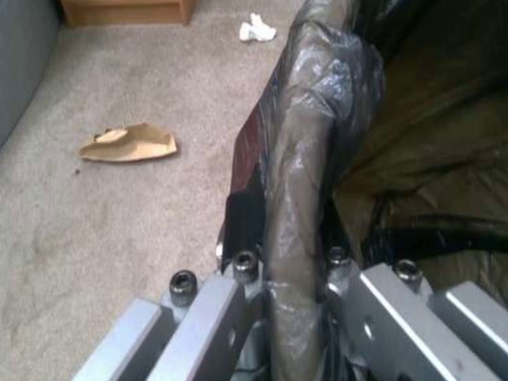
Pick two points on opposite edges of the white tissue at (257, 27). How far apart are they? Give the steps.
True span ≈ 10.2 cm
Opposite edges: (240, 27), (274, 27)
Span in the image = 274 − 240 = 34 px
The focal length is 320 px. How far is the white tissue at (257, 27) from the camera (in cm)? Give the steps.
Distance = focal length × true span ÷ span in the image = 320 × 10.2 ÷ 34 = 96.0 cm
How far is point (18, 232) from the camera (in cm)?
66.7
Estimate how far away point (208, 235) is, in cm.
63.4
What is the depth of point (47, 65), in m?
0.974
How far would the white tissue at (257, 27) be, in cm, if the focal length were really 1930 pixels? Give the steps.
Distance = focal length × true span ÷ span in the image = 1930 × 10.2 ÷ 34 = 579.0 cm
